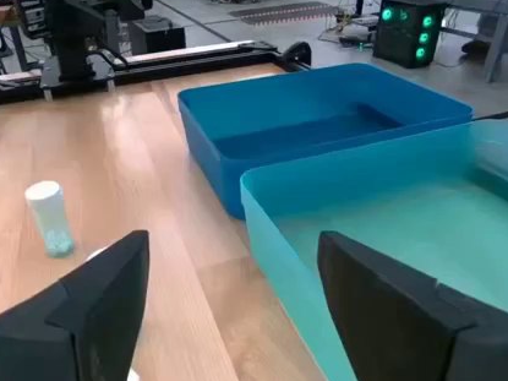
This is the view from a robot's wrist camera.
Q1. For alignment with the teal bin at pixel (446, 221), is a left correction of the hand required?
A1. no

Q2. Along the approach vector, what's the offset from the TCP to the teal bin at pixel (446, 221)? [m] Digits only.
A2. 0.209

